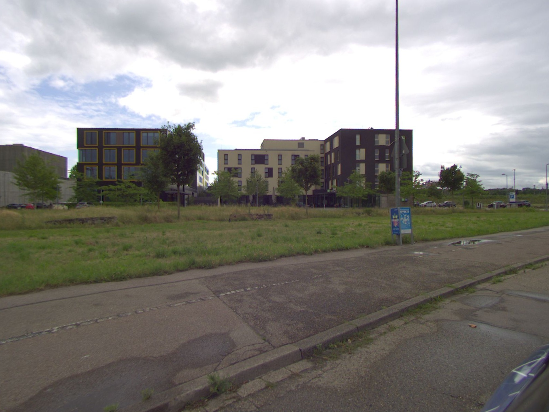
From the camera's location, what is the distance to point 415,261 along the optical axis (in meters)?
8.39

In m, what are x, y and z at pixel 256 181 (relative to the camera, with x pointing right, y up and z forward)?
(-3.50, 4.62, 66.16)

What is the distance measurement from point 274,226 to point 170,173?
8.27 m

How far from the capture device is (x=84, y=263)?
695 cm

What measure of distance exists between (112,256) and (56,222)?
39.6ft

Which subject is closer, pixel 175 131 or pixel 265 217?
pixel 175 131

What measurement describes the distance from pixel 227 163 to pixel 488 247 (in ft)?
233

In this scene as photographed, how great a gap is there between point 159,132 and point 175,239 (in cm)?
1255

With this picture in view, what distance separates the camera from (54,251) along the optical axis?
29.6ft

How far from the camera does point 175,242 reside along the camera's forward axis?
11.0 meters

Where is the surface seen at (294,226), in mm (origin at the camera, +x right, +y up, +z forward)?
(1063, -1069, 19183)

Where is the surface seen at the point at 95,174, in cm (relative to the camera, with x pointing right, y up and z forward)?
(-3595, 598, 6598)

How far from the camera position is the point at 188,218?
23.1 metres

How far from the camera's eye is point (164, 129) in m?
21.9

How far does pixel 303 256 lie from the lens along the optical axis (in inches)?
343

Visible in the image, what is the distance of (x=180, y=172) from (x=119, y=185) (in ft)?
101

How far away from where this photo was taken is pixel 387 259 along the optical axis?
8.66m

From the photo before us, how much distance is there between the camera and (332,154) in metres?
78.9

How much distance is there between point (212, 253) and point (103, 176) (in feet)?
220

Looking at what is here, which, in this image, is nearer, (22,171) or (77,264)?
(77,264)

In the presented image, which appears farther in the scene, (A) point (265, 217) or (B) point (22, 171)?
(B) point (22, 171)

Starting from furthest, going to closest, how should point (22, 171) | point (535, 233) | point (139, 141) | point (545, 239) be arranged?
point (139, 141)
point (22, 171)
point (535, 233)
point (545, 239)

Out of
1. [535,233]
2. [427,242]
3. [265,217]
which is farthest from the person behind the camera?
[265,217]
